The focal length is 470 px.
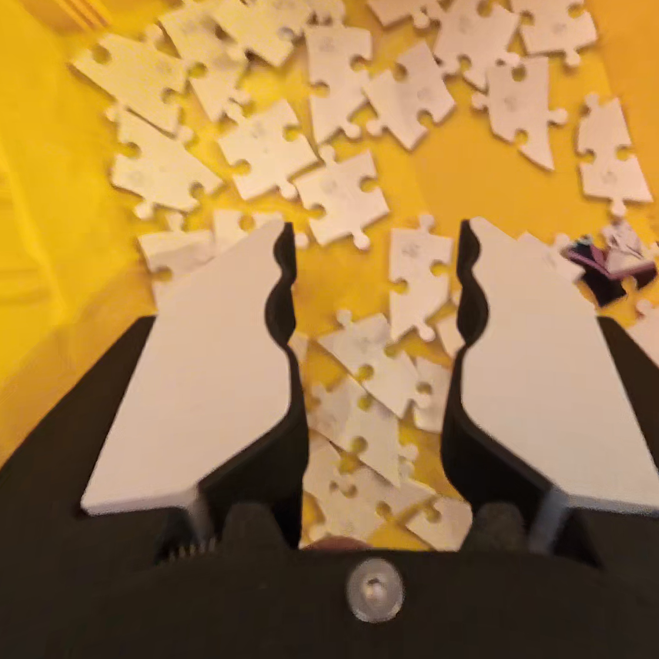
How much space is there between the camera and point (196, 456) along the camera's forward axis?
0.236 feet

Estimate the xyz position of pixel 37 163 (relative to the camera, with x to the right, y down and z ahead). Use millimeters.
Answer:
(-78, -48, 132)

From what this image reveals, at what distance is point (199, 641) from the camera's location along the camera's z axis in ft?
0.171

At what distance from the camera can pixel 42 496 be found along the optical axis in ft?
0.229

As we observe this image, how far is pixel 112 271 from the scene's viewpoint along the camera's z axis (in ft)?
0.504

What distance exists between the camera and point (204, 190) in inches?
6.44

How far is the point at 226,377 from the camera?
0.082 meters

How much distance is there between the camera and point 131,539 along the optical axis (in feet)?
0.211

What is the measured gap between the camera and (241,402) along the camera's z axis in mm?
78

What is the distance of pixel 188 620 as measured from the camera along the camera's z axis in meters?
0.054
